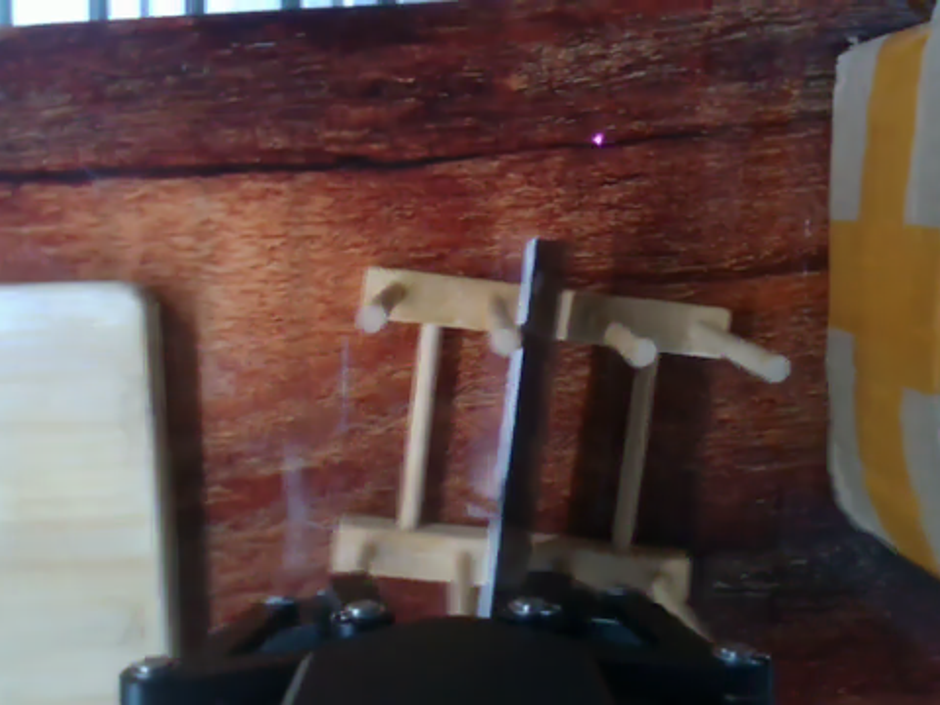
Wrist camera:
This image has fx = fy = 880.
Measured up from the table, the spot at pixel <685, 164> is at 0.000m.
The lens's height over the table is 0.387m.
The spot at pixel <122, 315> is 0.017m above the table.
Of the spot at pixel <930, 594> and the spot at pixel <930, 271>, the spot at pixel <930, 594> is lower.
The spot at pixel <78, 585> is 0.017m above the table.
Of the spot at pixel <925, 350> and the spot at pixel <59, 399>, the spot at pixel <925, 350> is higher.
